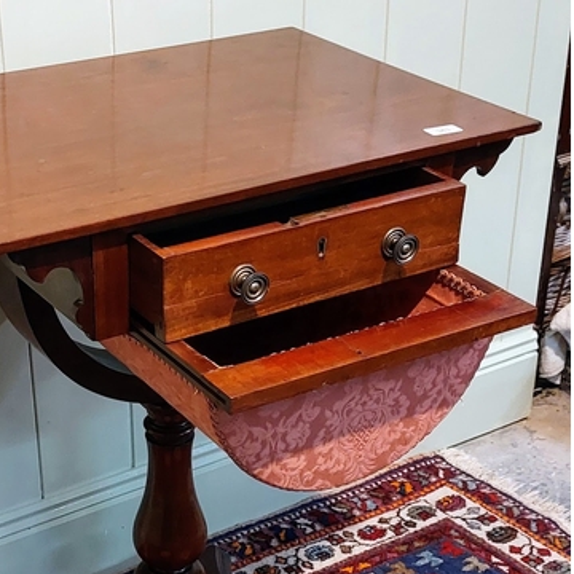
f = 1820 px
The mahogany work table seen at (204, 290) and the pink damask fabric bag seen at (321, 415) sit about 0.6 feet from each other.
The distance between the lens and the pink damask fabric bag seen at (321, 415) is 6.4 feet.
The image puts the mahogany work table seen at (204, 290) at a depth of 6.2 feet.
